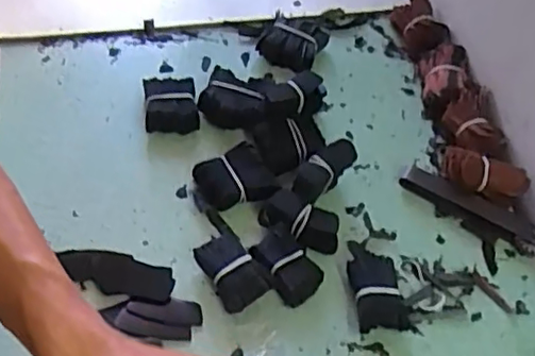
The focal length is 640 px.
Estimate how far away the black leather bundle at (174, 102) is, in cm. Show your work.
Edge pixels: (171, 77), (171, 133)
Real size ≈ 6.3 cm
Size in the image = 133 - 77 = 56 px
Depth = focal length × real size / size in the image = 640 × 6.3 / 56 = 72.0 cm
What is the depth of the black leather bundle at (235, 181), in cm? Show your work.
Edge pixels: (202, 196), (266, 166)
Real size ≈ 7.2 cm
Size in the image = √((266 - 202)² + (196 - 166)²) = 71 px
Depth = focal length × real size / size in the image = 640 × 7.2 / 71 = 64.9 cm
